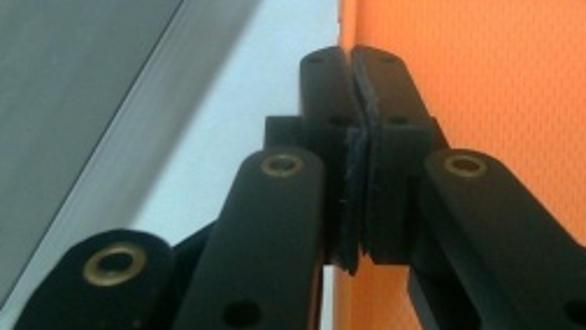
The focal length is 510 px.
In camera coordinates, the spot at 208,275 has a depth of 2.1 inches.
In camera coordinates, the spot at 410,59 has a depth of 4.0 inches.
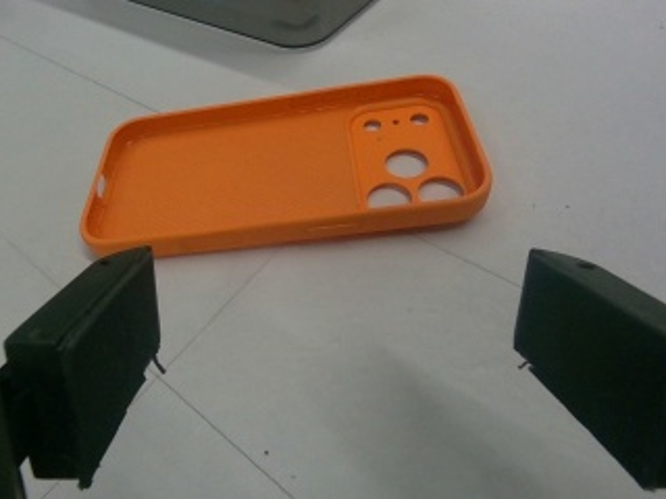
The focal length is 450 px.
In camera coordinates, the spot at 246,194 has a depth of 7.1 inches.
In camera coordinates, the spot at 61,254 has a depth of 6.8 inches.
